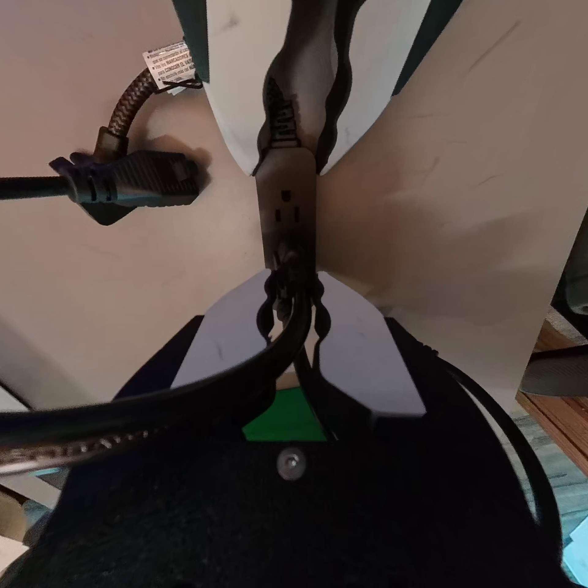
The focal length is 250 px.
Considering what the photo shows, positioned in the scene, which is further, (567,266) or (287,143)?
(567,266)

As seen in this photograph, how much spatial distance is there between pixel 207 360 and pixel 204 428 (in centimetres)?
1.9

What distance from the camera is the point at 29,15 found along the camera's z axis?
128 millimetres

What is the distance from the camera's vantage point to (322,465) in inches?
1.93

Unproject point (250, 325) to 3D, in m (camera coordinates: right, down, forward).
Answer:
(-0.016, 0.011, 0.089)

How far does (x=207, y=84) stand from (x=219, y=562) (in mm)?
138

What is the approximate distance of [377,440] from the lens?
0.198 feet

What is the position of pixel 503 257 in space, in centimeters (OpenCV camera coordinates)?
(18.5, -3.3, 21.8)

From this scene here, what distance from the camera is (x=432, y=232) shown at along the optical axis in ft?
0.67

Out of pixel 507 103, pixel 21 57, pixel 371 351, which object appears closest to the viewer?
pixel 371 351

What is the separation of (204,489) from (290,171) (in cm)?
15.5

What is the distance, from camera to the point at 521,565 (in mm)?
38

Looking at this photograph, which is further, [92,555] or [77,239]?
[77,239]

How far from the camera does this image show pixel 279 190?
0.16 m

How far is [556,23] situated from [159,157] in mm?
240

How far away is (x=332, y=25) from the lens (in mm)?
137

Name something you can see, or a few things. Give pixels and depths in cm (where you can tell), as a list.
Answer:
- white tag (170, 68): 12.7 cm
- braided cord (127, 105)
- black plug (291, 264): 13.9 cm
- pale table (127, 302): 22.3 cm
- dark power strip (288, 206): 16.4 cm

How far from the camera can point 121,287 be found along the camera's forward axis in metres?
0.21
